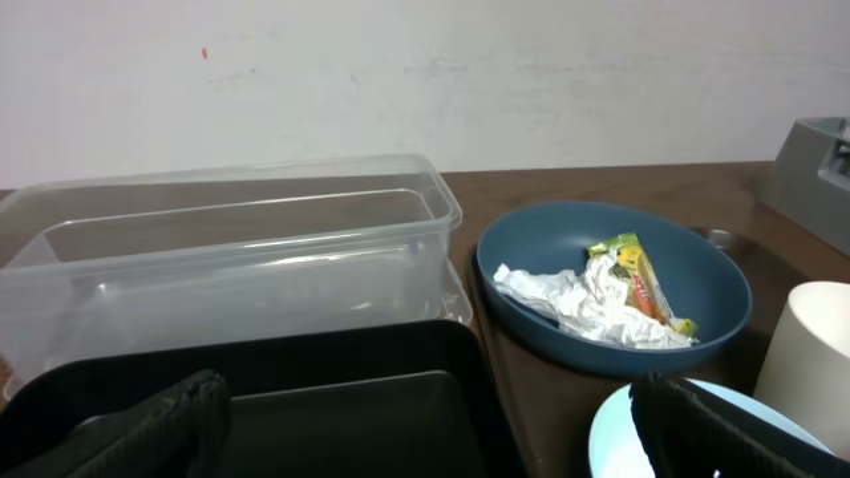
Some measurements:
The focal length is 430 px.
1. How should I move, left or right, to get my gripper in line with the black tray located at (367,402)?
Left, as far as I can tell.
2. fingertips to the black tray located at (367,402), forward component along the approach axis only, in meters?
Roughly 0.135m ahead of the tips.
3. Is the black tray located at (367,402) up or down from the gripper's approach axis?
It's down.
